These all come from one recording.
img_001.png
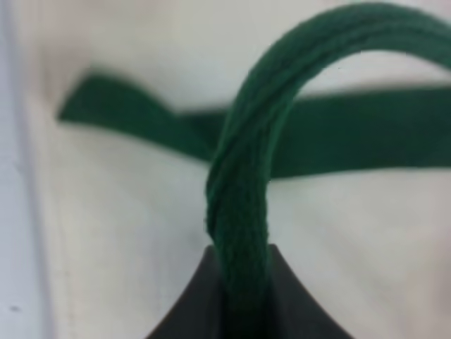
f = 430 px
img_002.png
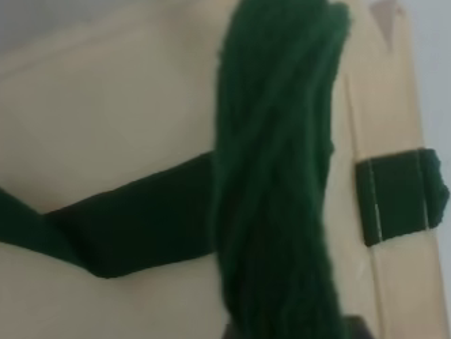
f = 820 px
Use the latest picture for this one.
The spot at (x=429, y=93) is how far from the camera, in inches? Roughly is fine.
~18 inches
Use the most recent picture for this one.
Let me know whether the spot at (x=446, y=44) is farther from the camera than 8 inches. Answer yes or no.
yes
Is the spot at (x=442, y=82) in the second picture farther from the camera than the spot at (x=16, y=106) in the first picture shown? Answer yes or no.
yes
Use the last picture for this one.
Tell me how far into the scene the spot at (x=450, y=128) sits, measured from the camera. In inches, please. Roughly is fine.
~18 inches
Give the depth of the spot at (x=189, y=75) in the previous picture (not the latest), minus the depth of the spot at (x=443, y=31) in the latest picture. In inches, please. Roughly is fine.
-9 inches
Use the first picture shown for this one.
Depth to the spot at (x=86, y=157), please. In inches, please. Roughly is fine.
~9 inches
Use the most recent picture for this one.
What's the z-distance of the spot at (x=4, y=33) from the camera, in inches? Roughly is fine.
~17 inches
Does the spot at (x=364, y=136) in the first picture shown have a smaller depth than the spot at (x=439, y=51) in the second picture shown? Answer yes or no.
yes
